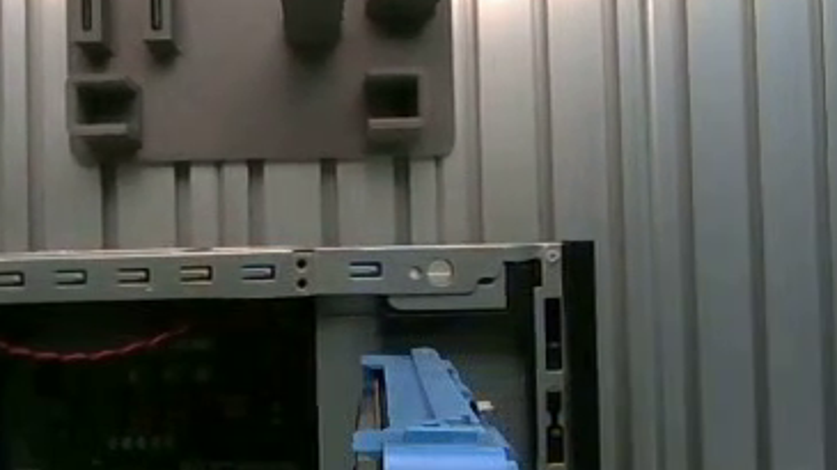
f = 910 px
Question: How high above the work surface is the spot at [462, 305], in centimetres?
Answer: Approximately 17.3 cm.

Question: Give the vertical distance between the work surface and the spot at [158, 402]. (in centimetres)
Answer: Approximately 2.2 cm.

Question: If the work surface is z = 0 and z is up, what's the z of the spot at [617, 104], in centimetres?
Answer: Approximately 0.0 cm.

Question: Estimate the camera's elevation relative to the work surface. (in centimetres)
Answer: Approximately 49.7 cm.

